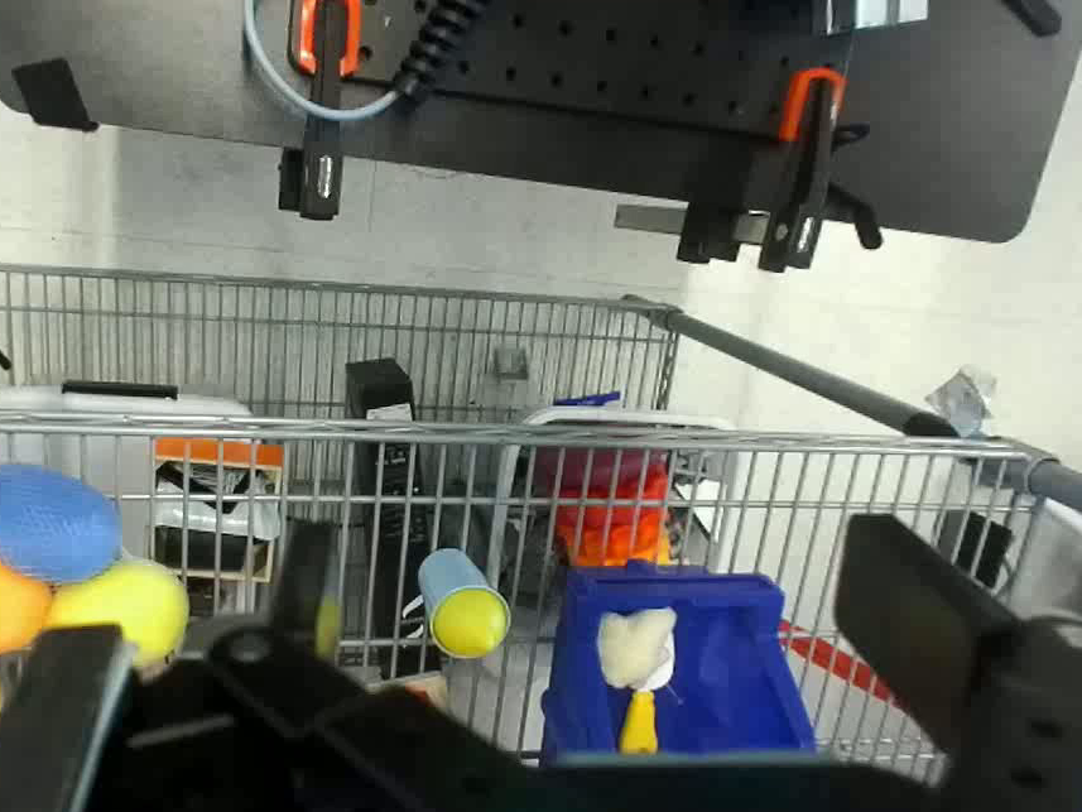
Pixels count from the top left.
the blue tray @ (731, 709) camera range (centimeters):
62.4
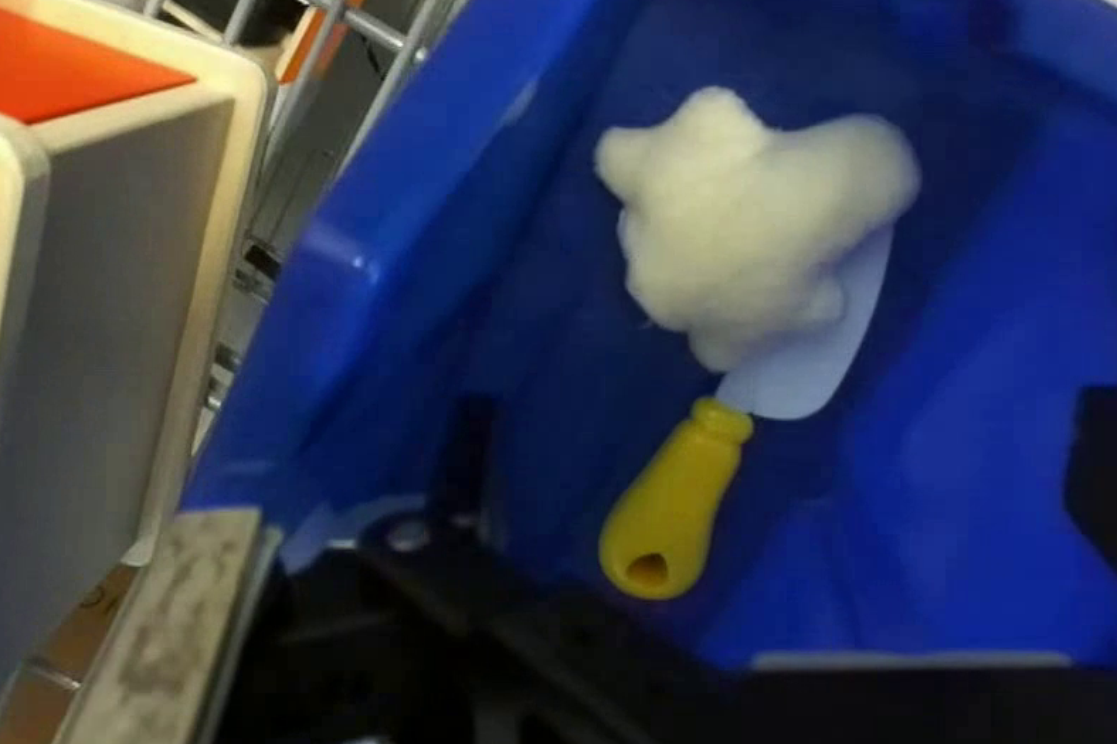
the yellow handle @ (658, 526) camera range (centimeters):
25.2
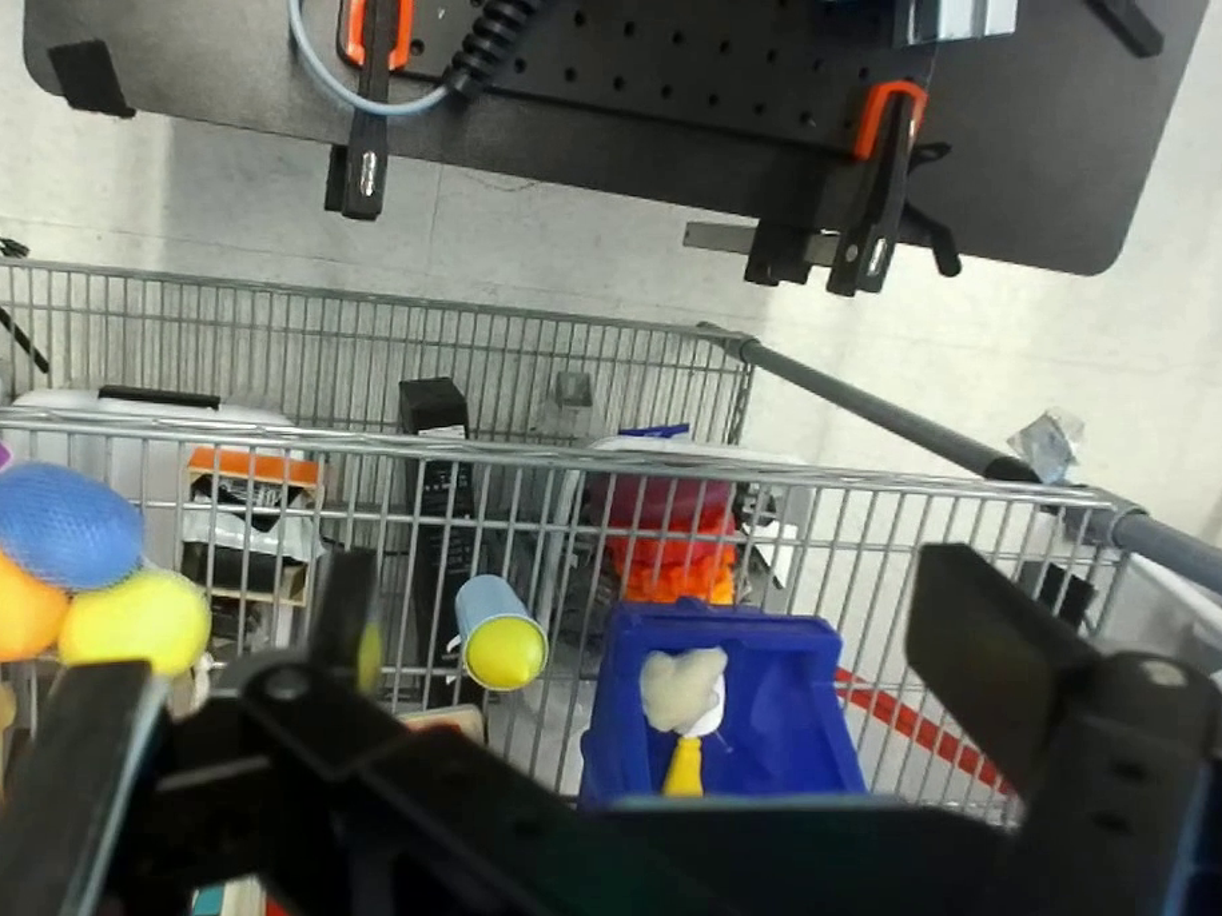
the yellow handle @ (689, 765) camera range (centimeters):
66.0
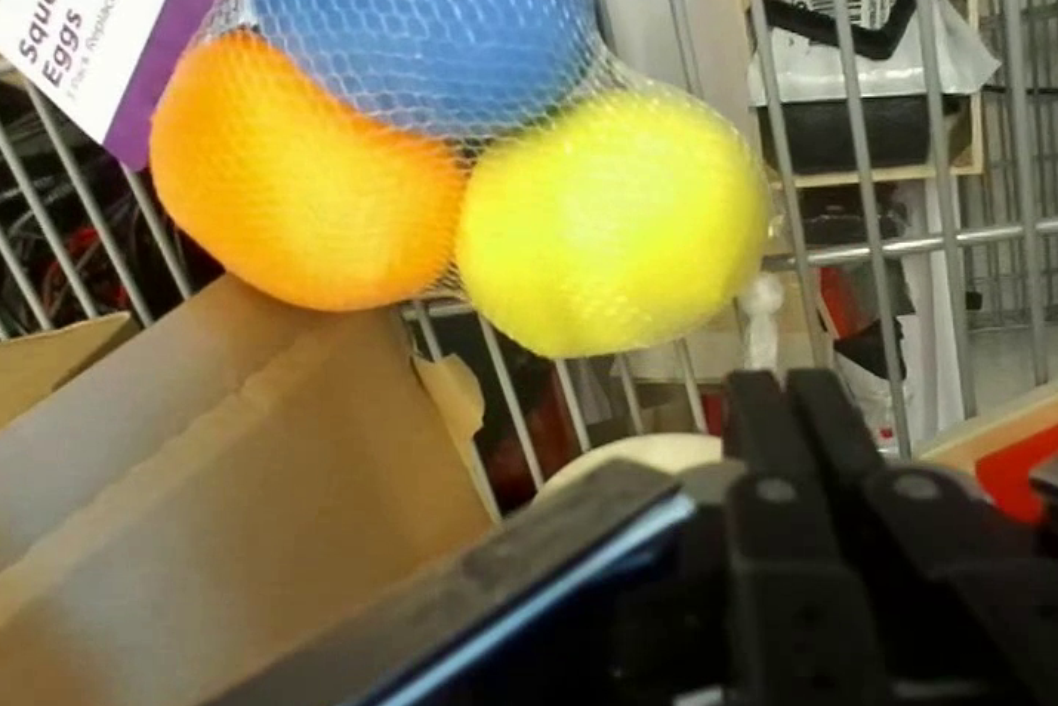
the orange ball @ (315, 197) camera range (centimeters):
26.5
